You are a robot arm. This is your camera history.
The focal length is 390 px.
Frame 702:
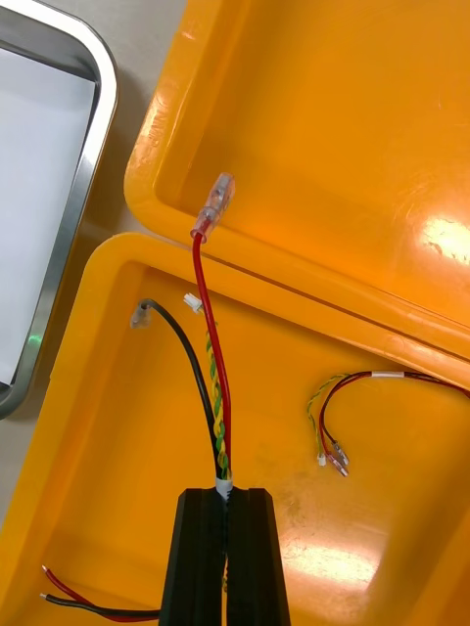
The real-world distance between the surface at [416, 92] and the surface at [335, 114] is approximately 5.5 cm.
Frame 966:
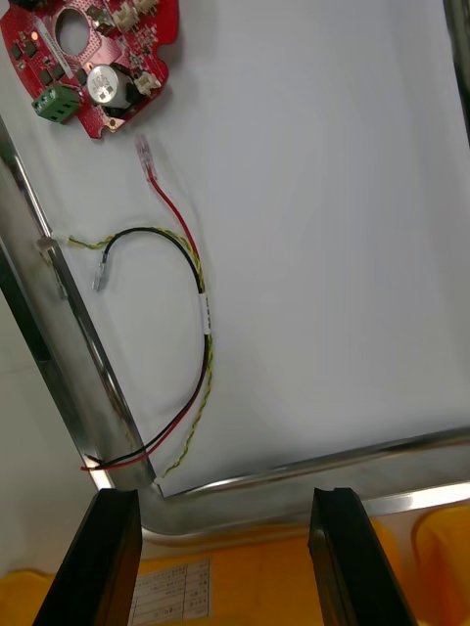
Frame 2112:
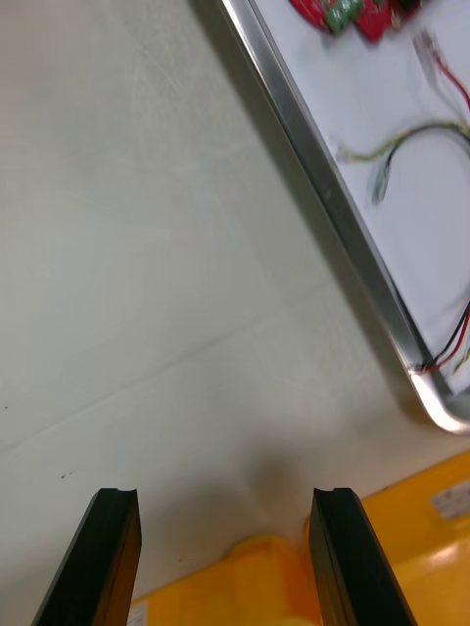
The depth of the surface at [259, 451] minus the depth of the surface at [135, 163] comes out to 5.4 cm.
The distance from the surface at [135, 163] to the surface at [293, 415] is 18.1 cm.
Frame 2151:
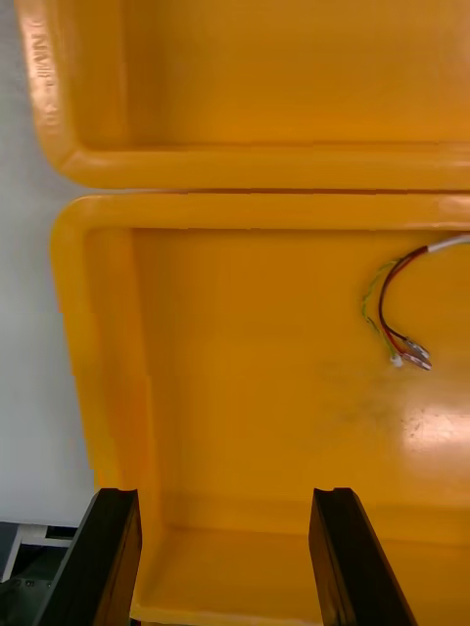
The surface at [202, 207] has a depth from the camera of 16.7 cm.
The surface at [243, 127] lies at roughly 21.3 cm from the camera.
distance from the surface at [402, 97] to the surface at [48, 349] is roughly 27.0 cm
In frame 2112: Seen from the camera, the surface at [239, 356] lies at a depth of 24.1 cm.
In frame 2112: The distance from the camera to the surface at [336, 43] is 19.6 cm.
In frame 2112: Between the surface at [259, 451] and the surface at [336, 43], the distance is 24.4 cm.
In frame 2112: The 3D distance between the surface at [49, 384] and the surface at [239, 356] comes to 12.0 cm.
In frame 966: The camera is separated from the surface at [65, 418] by 20.7 cm.
